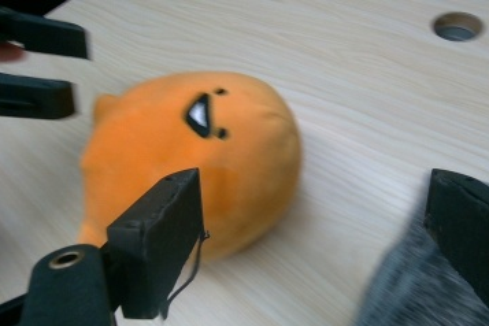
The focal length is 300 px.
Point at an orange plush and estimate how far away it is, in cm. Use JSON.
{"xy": [207, 121], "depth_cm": 15.3}
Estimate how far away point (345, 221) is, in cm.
21.8
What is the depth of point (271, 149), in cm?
15.9
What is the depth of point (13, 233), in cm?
25.9
